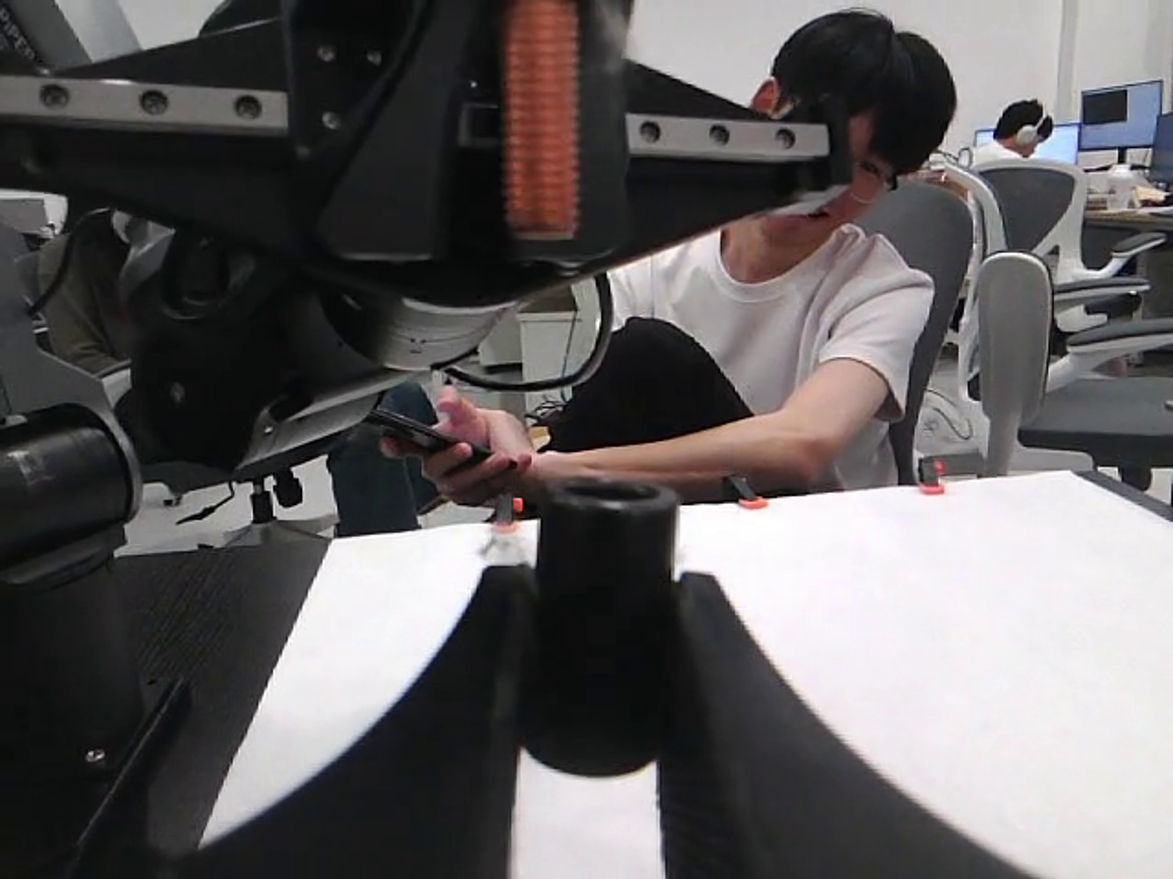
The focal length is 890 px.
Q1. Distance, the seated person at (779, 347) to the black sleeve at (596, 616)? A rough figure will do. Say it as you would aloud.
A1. thirty-five inches

